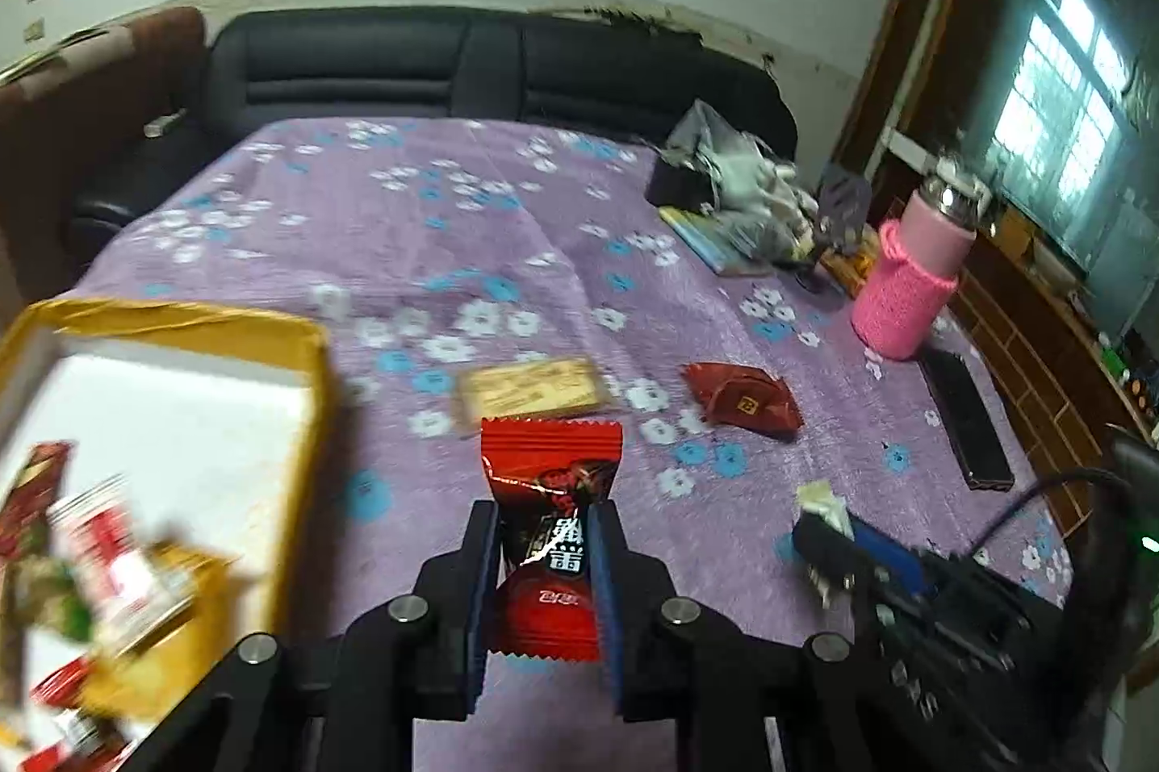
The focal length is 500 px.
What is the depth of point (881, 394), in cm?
32.7
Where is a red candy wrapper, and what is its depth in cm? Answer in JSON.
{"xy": [549, 505], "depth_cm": 12.1}
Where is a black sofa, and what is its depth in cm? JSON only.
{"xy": [464, 61], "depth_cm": 110.0}
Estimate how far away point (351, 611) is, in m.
0.177
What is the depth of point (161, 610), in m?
0.121
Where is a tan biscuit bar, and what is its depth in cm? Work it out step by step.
Pixel: (529, 384)
Opposite edges: (451, 404), (602, 378)
Size in the image = sqrt((602 - 451)**2 + (404 - 378)**2) = 153 px
True size ~ 8.5 cm
Distance = focal length * true size / size in the image = 500 * 8.5 / 153 = 27.8 cm
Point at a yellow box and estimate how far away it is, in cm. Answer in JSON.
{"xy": [303, 345], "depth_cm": 21.5}
